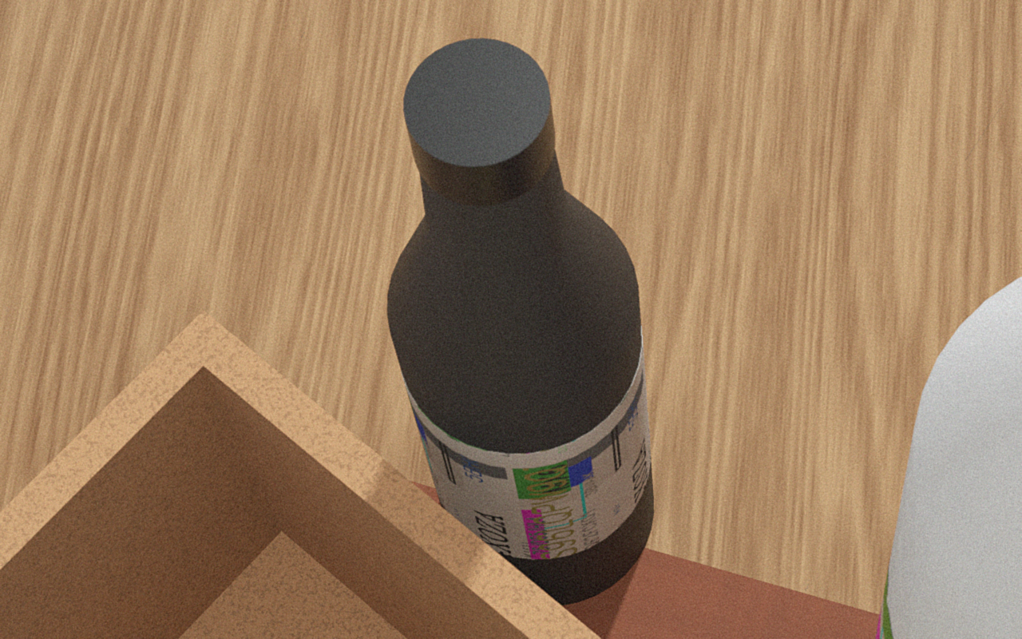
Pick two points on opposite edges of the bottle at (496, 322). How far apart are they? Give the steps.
Real size ≈ 5.9 cm
Edge pixels: (389, 332), (639, 311)
Size in the image = √((639 - 389)² + (332 - 311)²) = 251 px
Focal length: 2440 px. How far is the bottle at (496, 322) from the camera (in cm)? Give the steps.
Distance = focal length × real size / size in the image = 2440 × 5.9 / 251 = 57.4 cm
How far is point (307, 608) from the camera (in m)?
0.692
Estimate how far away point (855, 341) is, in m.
0.717
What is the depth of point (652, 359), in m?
0.720
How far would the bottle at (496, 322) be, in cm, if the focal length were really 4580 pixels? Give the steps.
Distance = focal length × real size / size in the image = 4580 × 5.9 / 251 = 107.7 cm
